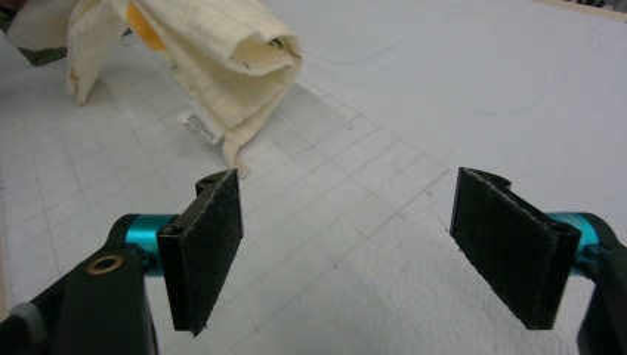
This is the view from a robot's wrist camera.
Who's closer to the camera, pixel (197, 274) or pixel (343, 207)?
=> Of pixel (197, 274) and pixel (343, 207), the one in front from the camera's view is pixel (197, 274).
depth from camera for pixel (500, 280)
=> The distance between the camera and pixel (500, 280) comes out to 0.082 metres.
What's the z-distance of pixel (479, 218) from the camera?
=> The range from the camera to pixel (479, 218) is 0.091 metres.
